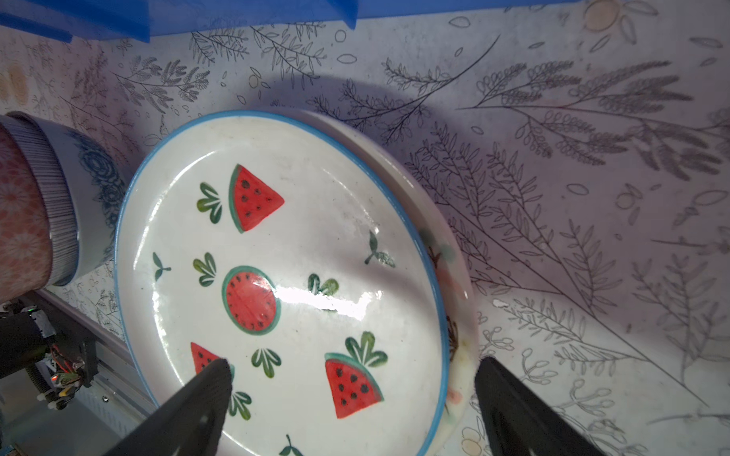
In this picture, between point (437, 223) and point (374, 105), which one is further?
point (374, 105)

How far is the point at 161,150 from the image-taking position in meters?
0.137

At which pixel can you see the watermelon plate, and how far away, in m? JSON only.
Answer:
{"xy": [282, 279], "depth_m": 0.146}

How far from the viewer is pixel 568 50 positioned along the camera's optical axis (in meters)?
0.109

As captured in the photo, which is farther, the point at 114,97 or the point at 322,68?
the point at 114,97

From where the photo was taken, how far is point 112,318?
0.934 ft

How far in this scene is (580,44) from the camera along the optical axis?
108 mm

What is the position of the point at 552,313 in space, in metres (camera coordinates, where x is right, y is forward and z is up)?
(0.087, 0.130, -0.037)

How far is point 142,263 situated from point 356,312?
5.75 inches

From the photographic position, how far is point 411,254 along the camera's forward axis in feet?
0.372

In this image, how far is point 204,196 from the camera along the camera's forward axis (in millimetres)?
148

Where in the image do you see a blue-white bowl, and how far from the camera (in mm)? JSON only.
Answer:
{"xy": [96, 197], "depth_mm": 173}

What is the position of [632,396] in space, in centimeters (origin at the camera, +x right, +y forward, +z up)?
(11.8, 12.5, -7.0)

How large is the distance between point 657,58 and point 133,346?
304 millimetres

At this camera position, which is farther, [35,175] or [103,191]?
[103,191]

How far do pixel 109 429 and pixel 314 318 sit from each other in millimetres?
403

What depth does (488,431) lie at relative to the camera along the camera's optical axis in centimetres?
9.1

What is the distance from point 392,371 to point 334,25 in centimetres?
16.9

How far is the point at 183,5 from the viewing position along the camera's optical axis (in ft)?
0.419
